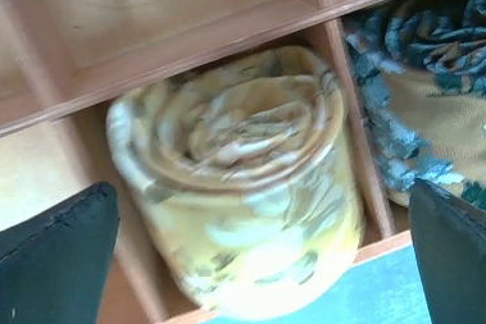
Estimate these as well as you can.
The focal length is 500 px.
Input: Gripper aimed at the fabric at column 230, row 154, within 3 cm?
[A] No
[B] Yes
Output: B
